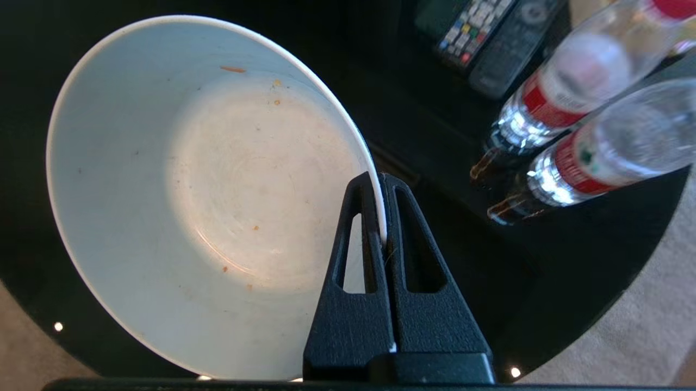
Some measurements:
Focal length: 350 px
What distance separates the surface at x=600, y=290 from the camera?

38 cm

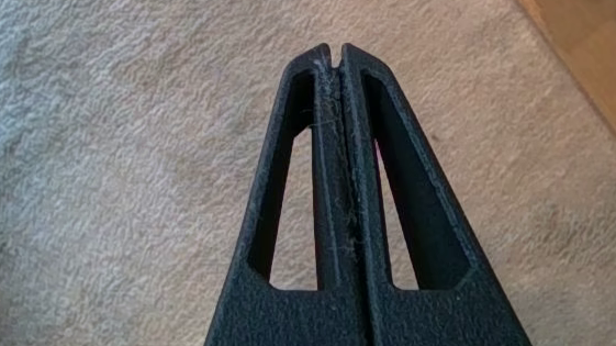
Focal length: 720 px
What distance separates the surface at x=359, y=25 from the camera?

69 cm

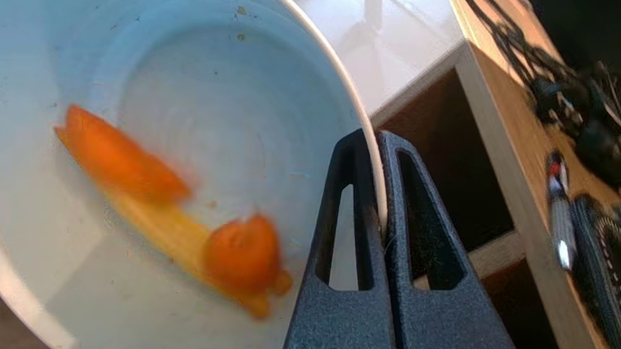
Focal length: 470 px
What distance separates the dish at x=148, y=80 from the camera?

16 cm

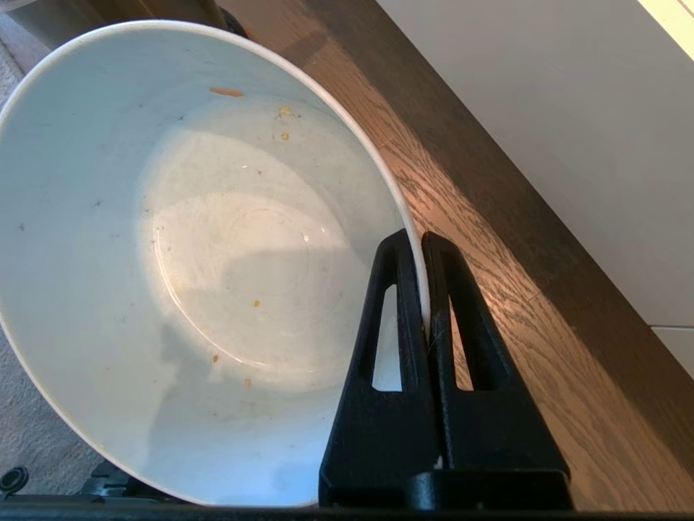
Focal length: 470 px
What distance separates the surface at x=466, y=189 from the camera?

68 cm

